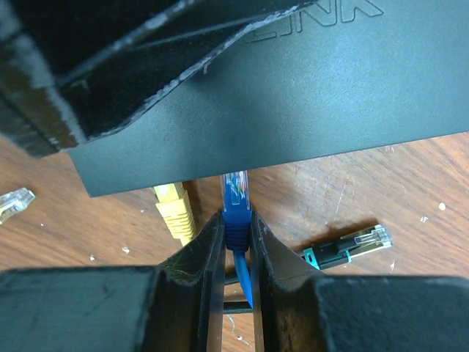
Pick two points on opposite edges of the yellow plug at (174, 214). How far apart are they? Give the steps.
True size ≈ 1.3 cm
Edges: (163, 217), (191, 210)
Size in pixels = √((191 − 163)² + (217 − 210)²) = 29 px
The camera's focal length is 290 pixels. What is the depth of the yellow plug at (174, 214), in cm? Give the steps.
Depth = focal length × true size ÷ size in pixels = 290 × 1.3 ÷ 29 = 13.0 cm
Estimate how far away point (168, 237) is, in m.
0.157
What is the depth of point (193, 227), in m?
0.143
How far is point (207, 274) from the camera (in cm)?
7.1
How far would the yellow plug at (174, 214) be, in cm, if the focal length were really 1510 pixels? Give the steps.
Depth = focal length × true size ÷ size in pixels = 1510 × 1.3 ÷ 29 = 67.7 cm
